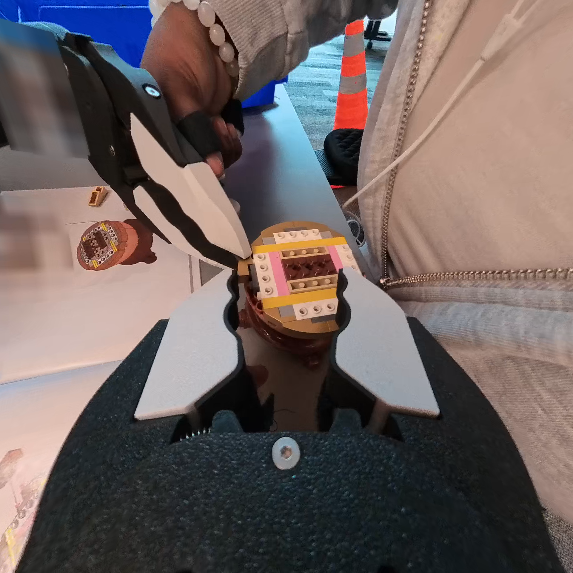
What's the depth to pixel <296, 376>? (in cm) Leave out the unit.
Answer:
17.4
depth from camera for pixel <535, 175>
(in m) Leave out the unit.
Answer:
0.112
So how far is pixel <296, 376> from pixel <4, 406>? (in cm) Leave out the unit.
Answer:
17.4
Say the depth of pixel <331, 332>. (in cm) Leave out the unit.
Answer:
12.7
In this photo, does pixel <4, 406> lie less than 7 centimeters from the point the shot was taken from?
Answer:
No
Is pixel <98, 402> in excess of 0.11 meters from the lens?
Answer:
No
